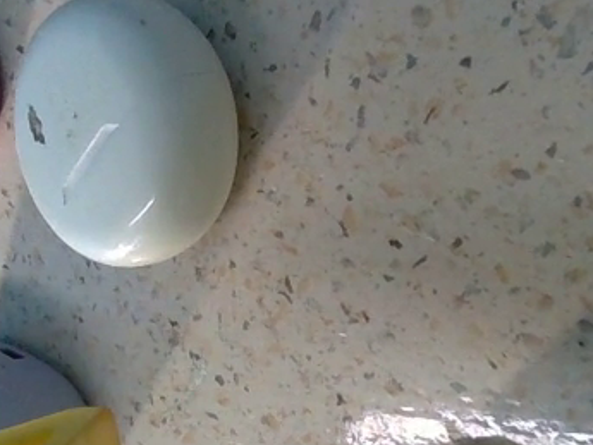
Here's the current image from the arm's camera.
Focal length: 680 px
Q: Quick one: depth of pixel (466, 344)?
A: I'd say 4.0in.
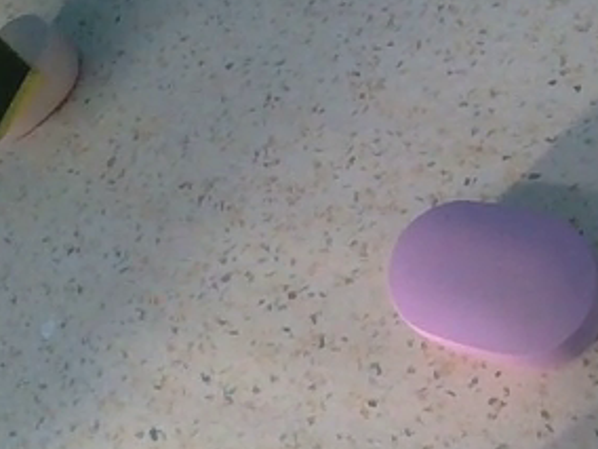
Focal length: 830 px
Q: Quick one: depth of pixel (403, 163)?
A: I'd say 10.7in.
